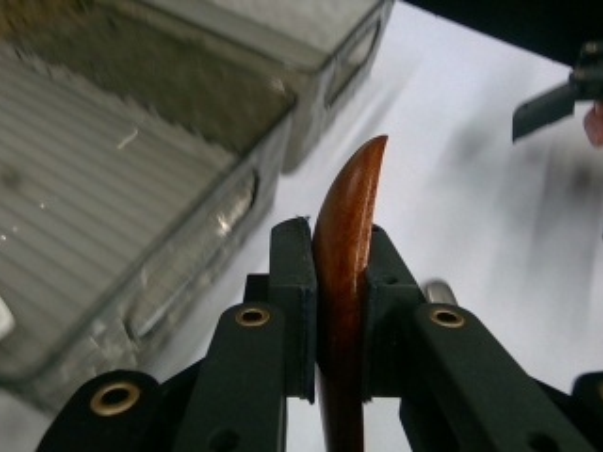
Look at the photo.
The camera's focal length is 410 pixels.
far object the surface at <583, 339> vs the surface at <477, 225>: The surface at <477, 225>
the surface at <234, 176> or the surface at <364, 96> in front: The surface at <234, 176>
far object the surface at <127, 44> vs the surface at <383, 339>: The surface at <127, 44>
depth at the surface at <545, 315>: 9.0 inches
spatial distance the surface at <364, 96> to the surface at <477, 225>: 5.2 inches
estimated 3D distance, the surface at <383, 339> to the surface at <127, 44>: 8.6 inches
